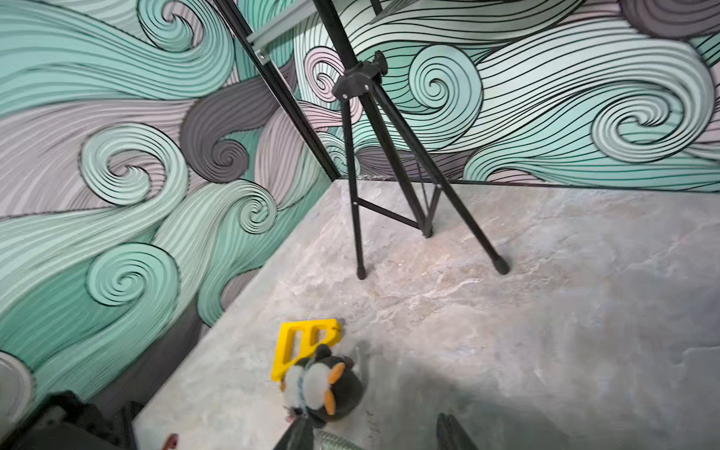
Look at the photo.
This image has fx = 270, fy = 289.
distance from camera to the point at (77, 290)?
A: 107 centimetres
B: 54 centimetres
B
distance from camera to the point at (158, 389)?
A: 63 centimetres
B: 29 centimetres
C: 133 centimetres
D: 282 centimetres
A
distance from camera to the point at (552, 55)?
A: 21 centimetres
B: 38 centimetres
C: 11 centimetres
B
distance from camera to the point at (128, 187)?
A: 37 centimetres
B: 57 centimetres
B
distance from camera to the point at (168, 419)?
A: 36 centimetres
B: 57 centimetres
B
